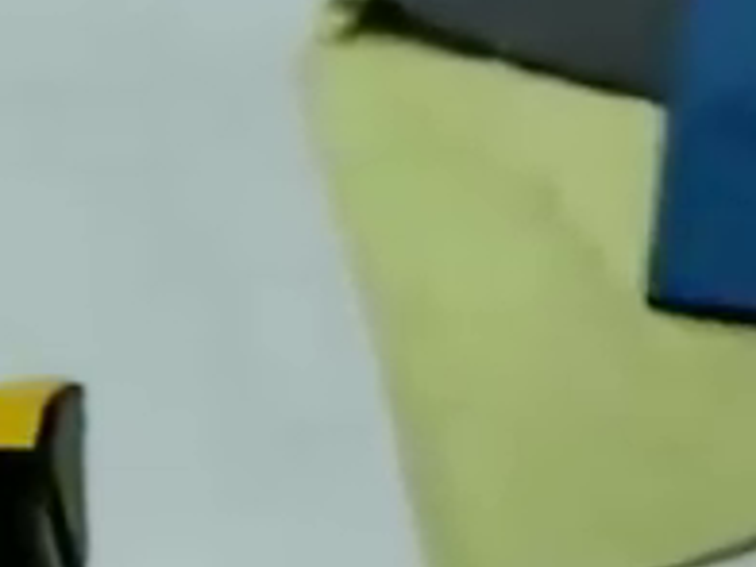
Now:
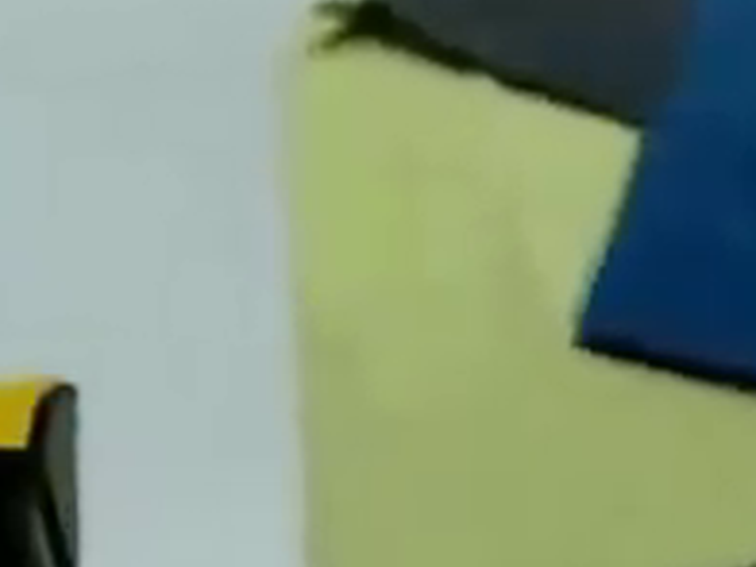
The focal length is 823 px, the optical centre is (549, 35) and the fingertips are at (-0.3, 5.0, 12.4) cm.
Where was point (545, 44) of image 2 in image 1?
[555, 30]
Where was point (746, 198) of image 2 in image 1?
out of view
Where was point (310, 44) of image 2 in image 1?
[324, 37]
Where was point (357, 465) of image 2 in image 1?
[455, 439]
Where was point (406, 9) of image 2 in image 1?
[413, 3]
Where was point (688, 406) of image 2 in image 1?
out of view
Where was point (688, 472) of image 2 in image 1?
out of view
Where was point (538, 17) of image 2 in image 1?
[541, 5]
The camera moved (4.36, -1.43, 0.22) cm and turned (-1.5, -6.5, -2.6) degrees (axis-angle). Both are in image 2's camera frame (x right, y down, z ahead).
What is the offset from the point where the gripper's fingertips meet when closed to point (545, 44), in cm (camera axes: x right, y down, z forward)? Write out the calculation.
Match in image 1: (555, 30)
Lens distortion: small
Corrected for the turn = (555, 30) rotated by (1.5, 6.5, 2.6) degrees = (650, 11)
Disparity in x = 650 - 545 = 105 px
Pixels from centre = 650 - 549 = 101 px
Depth = (focal length × move right - pixels from centre × move ahead) / disparity = (823 × 4.36 - 101 × 0.22) / 105 = (3588.28 - 22.22) / 105 = 3566.06 / 105 = 34.0 cm
Right of the camera = (x - centre x) × depth / focal length = (545 - 549) × 34.0 / 823 = -0.2 cm
Down from the camera = (y - centre y) × depth / focal length = (44 - 35) × 34.0 / 823 = 0.4 cm
From the fingertips = (right, down, depth) - fingertips = (-0.2, 0.4, 34.0) - (-0.3, 5.0, 12.4) = (0.1, -4.6, 21.6) cm
Is that point where the fingertips would close? no
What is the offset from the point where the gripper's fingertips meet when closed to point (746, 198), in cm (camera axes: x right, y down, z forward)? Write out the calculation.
Match in image 1: out of view, so can't triangulate
Depth by eye ≈ 28.0 cm
Right of the camera ≈ 6.9 cm
Down from the camera ≈ 5.8 cm
From the fingertips = (right, down, depth) - fingertips = (6.9, 5.8, 28.0) - (-0.3, 5.0, 12.4) = (7.2, 0.8, 15.6) cm
Is that point where the fingertips would close? no
